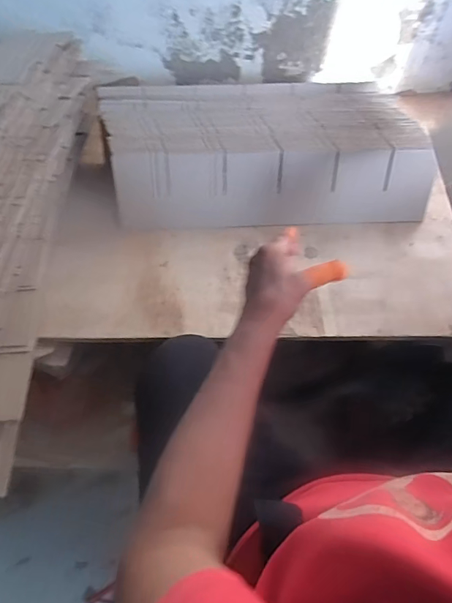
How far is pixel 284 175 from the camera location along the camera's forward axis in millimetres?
752

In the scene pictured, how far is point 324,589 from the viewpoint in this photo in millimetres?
210

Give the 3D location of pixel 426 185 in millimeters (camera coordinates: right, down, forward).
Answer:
(365, -211, 779)

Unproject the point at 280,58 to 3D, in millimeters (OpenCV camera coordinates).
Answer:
(134, -598, 1054)

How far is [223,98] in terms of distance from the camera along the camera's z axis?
826 millimetres

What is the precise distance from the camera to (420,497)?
0.844 feet

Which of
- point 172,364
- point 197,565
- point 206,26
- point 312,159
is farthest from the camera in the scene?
point 206,26

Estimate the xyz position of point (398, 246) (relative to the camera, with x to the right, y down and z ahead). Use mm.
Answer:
(313, -99, 775)

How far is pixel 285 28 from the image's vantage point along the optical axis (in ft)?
3.259

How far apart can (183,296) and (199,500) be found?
424 mm

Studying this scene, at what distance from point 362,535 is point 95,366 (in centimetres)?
52.4

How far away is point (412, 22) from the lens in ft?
3.251

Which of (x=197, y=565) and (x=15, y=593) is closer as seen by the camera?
(x=197, y=565)

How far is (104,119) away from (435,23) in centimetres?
80.9

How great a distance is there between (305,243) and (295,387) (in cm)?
30.6

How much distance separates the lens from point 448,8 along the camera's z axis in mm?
973

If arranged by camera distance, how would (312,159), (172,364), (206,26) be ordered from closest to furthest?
1. (172,364)
2. (312,159)
3. (206,26)

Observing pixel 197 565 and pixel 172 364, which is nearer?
pixel 197 565

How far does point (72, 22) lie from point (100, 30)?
0.203ft

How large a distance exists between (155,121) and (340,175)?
13.54 inches

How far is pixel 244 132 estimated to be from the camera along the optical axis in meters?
0.766

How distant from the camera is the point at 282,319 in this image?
1.320 feet
